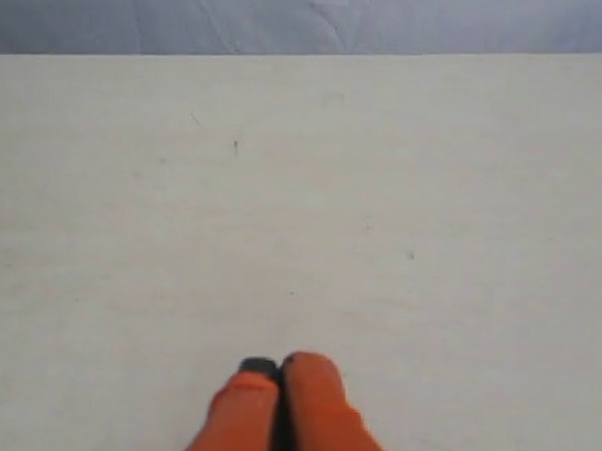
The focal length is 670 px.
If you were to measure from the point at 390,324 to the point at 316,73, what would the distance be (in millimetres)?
325

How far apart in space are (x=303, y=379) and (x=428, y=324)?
0.869 ft

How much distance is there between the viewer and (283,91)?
1.948 feet

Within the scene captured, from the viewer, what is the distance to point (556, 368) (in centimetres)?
33.4

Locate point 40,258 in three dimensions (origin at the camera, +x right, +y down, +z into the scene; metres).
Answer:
(-0.160, 0.020, 0.413)

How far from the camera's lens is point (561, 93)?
22.38 inches

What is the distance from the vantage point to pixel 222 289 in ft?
1.27

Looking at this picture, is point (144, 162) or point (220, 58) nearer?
point (144, 162)

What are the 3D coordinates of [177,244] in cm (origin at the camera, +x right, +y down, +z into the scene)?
(-7.7, 1.2, 42.1)

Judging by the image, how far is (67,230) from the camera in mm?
436

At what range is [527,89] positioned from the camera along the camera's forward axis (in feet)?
1.90

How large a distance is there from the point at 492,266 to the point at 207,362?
0.17 metres

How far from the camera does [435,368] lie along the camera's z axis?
1.103ft

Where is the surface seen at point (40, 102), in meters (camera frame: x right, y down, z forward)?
(-0.228, -0.108, 0.589)

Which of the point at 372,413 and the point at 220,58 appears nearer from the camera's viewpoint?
the point at 372,413

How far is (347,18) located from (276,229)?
1.119 feet

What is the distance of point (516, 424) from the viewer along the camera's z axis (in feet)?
1.01

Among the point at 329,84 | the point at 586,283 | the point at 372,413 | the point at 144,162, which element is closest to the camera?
the point at 372,413

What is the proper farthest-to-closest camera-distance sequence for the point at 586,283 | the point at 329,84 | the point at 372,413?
the point at 329,84
the point at 586,283
the point at 372,413

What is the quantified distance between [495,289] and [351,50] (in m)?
0.40

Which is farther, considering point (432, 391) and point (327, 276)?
point (327, 276)

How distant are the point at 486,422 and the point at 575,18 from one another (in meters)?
0.51

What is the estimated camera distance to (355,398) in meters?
0.32
